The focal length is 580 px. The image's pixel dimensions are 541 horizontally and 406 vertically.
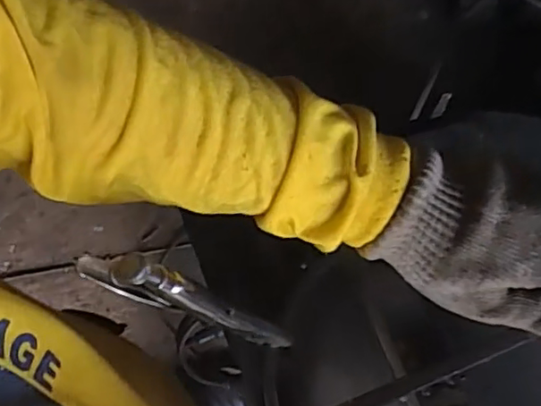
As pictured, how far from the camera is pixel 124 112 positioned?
0.261 meters

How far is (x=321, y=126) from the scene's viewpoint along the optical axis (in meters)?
0.292

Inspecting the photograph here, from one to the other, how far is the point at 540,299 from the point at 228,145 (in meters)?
0.178

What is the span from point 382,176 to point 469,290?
0.075 meters

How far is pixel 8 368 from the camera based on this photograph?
0.220m

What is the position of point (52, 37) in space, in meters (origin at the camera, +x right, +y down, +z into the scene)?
(-0.089, -0.068, 0.243)

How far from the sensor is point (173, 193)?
0.974ft

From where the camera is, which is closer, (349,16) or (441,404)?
(441,404)

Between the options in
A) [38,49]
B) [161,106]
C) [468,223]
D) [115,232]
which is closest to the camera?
[38,49]

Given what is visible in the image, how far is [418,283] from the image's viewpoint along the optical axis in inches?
12.51

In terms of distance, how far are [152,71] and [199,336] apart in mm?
674

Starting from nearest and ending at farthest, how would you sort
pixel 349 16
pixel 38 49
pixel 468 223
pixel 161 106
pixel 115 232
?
pixel 38 49, pixel 161 106, pixel 468 223, pixel 115 232, pixel 349 16

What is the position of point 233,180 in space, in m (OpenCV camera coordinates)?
(-0.018, -0.011, 0.290)

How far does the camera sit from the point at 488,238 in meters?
0.293

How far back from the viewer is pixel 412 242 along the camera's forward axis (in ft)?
1.001

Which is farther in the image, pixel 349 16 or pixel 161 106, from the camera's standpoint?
pixel 349 16

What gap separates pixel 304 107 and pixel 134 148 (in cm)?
8.6

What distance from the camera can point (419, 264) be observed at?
31.0 centimetres

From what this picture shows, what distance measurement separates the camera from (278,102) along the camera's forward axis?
0.291 metres

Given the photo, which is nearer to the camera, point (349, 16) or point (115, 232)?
point (115, 232)

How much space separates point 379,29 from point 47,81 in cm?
147.7

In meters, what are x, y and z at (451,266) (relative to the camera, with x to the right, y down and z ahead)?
(0.094, 0.033, 0.298)

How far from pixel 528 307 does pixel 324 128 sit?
14.0 cm
